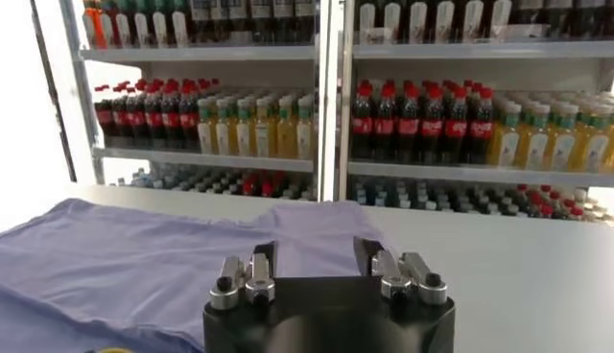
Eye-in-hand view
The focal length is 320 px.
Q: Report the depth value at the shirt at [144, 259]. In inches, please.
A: Around 15.3 inches
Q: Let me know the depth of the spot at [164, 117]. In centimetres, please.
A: Around 113.9 centimetres
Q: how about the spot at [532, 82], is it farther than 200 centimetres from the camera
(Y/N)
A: N
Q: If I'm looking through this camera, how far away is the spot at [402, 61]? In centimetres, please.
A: Around 121.0 centimetres
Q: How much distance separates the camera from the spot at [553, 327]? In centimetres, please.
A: Around 29.1 centimetres
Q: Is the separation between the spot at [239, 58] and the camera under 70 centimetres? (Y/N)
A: N
